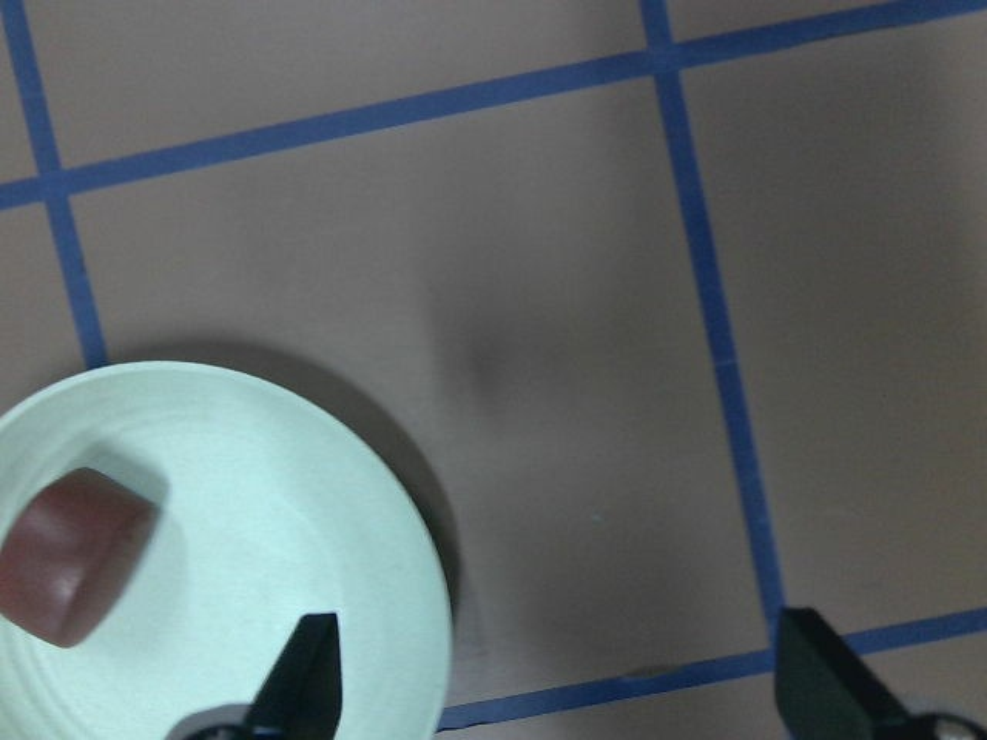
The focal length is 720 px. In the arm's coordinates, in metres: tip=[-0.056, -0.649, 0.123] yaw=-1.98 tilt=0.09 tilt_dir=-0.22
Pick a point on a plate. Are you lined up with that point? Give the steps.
Plate: pixel (286, 523)
Spot straight below the gripper: (537, 508)
Gap right in the picture ~ -0.099 m
Gap up in the picture ~ -0.004 m
Picture right, in the arm's axes = (cos(yaw), sin(yaw)) = (cos(-1.98), sin(-1.98)) = (-0.398, -0.917)
Picture up, in the arm's axes = (-sin(yaw), cos(yaw)) = (0.917, -0.398)
Move = gap right * picture right + gap up * picture up = -0.099 * (-0.398, -0.917) + (-0.004) * (0.917, -0.398) = (0.036, 0.092) m
Target = tip + move = (-0.056, -0.649) + (0.036, 0.092) = (-0.020, -0.557) m
Length of the move = sqrt(0.036**2 + 0.092**2) = 0.099 m
Lined up (within 0.02 m)? 0.099 >= 0.02, so no
